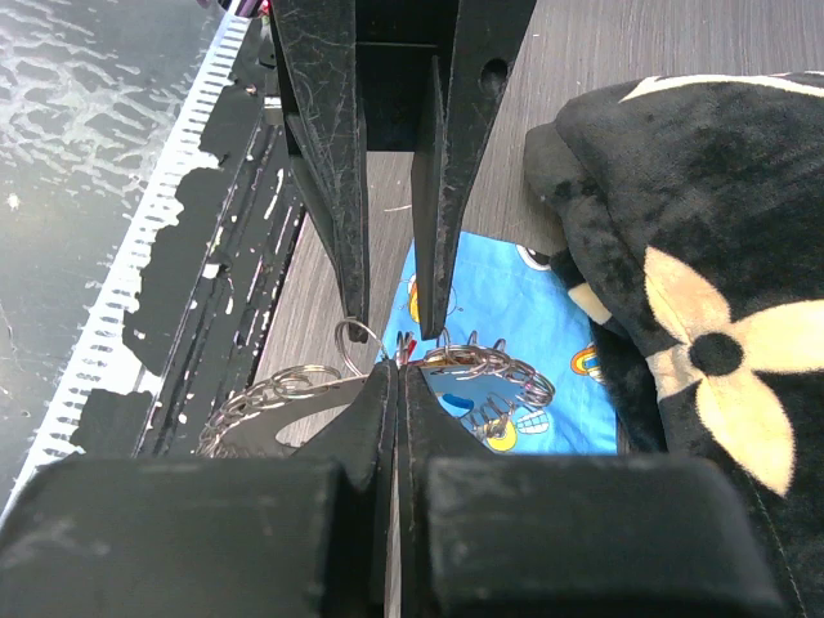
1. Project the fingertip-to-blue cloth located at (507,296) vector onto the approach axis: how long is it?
approx. 7.5 inches
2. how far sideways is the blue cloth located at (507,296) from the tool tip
right by 3.3 inches
